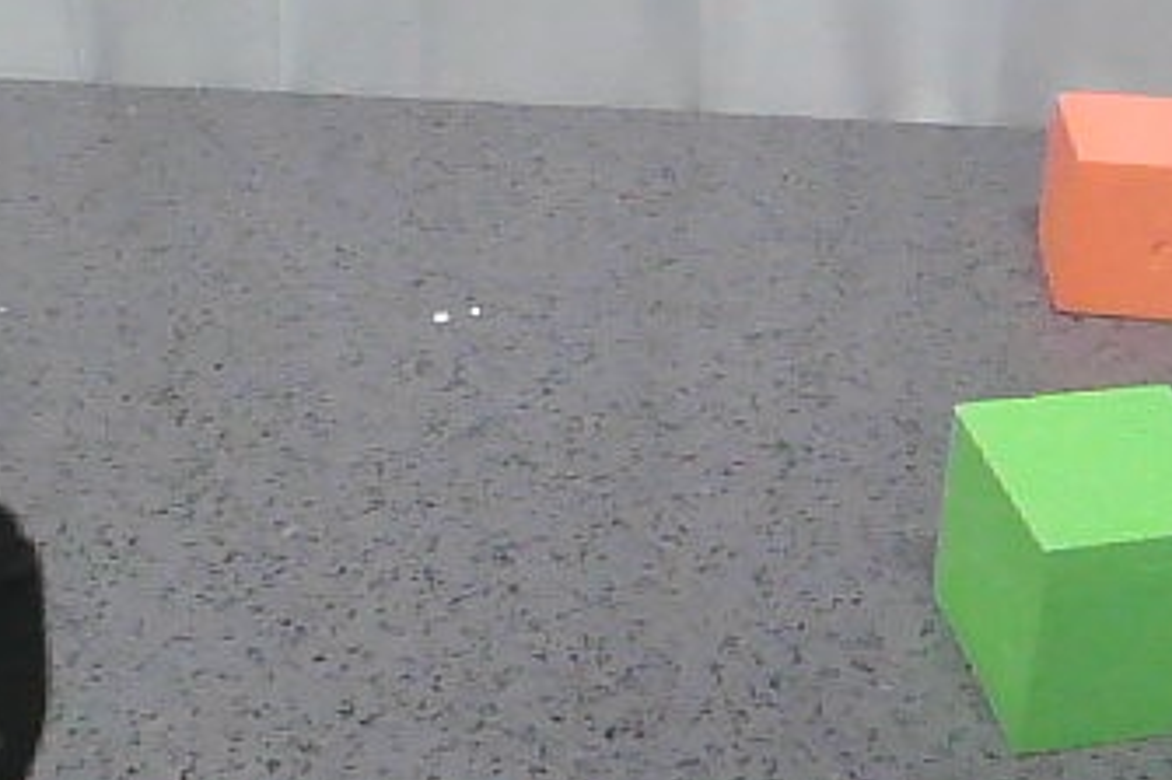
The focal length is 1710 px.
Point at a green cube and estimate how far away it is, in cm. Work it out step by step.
Location: (1107, 536)
Opposite edges: (1088, 394), (1122, 739)
Apparent span = √((1122 - 1088)² + (739 - 394)²) = 347 px
Actual span ≈ 8.4 cm
Depth = focal length · actual span / apparent span = 1710 · 8.4 / 347 = 41.4 cm
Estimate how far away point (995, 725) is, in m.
0.424
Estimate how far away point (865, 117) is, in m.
0.752
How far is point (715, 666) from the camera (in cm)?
44.1
